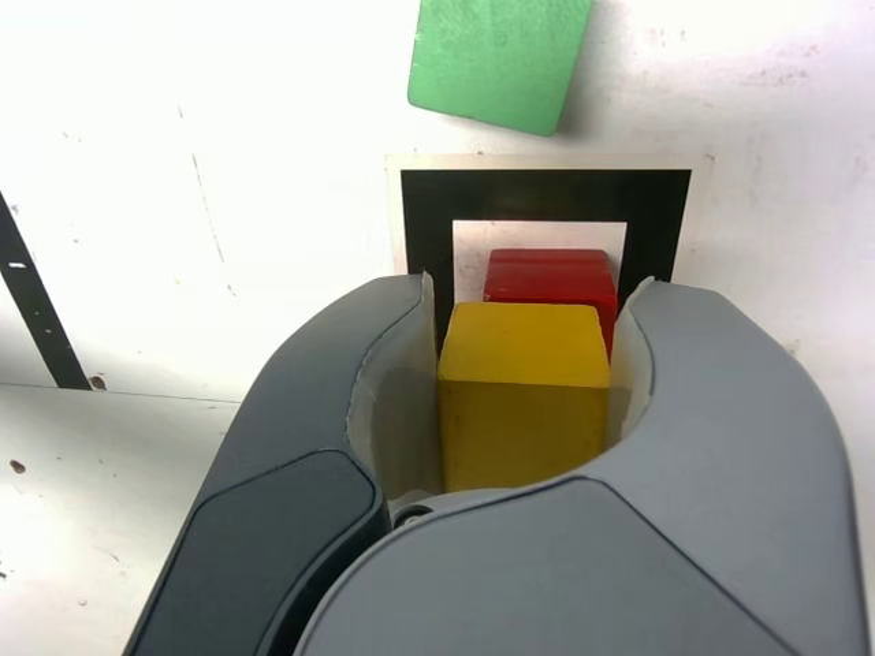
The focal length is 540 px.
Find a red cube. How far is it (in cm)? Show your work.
Position in the image: (521, 276)
Edges: (486, 286), (616, 304)
Apparent span = √((616 - 486)² + (304 - 286)²) = 131 px
True span ≈ 4.0 cm
Depth = focal length · true span / apparent span = 540 · 4.0 / 131 = 16.5 cm
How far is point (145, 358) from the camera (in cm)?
25.3
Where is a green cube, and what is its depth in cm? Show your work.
Position in the image: (494, 60)
Edges: (417, 34), (573, 69)
Apparent span = √((573 - 417)² + (69 - 34)²) = 160 px
True span ≈ 3.9 cm
Depth = focal length · true span / apparent span = 540 · 3.9 / 160 = 13.2 cm
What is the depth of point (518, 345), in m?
0.132
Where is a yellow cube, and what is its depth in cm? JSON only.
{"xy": [524, 376], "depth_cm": 12.1}
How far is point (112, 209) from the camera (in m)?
0.215
